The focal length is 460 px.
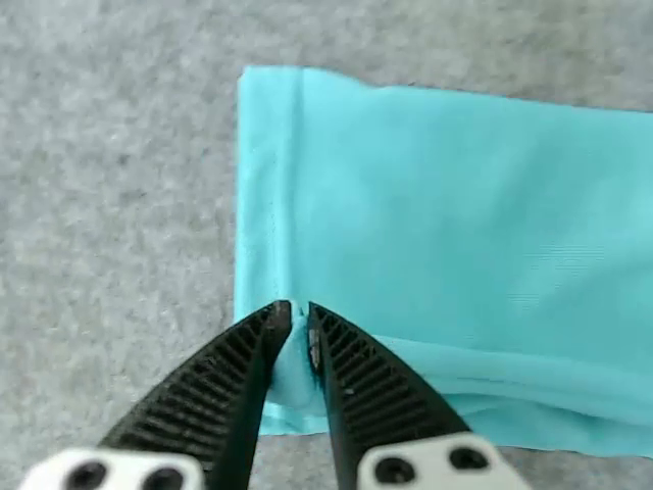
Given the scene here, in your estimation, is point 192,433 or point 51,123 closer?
point 192,433

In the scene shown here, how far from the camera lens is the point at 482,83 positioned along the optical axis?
0.178 m

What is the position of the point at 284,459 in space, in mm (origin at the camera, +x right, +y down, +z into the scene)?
(-12, 87, 186)

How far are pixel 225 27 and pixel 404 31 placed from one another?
2.56 inches

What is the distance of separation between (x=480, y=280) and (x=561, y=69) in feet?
0.288

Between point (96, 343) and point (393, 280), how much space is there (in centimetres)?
11.5

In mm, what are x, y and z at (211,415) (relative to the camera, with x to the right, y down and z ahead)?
(-19, 33, 87)

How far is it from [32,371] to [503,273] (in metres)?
0.180

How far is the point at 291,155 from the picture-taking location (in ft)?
0.557

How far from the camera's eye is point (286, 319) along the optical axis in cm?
12.1

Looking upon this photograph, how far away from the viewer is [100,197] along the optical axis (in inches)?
6.87

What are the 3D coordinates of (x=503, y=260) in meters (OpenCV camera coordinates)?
(0.070, 0.007, 0.173)

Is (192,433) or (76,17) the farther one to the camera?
(76,17)

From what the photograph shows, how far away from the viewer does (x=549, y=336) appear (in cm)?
16.7

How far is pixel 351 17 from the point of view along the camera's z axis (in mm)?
169

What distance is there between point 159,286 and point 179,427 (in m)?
0.102

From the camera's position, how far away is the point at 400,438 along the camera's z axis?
0.265ft

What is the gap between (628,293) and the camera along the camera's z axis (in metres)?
0.168

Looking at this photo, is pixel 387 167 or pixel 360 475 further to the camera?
pixel 387 167

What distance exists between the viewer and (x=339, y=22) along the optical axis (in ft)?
0.556

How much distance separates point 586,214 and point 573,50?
0.210ft
